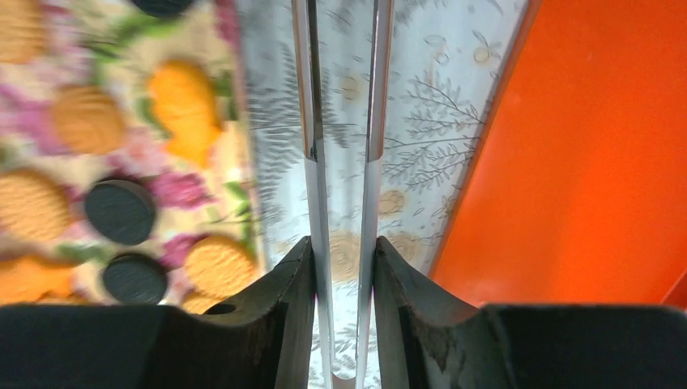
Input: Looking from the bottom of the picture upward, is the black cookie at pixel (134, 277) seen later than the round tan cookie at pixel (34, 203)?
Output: no
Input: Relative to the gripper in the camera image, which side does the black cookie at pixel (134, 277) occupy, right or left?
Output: left
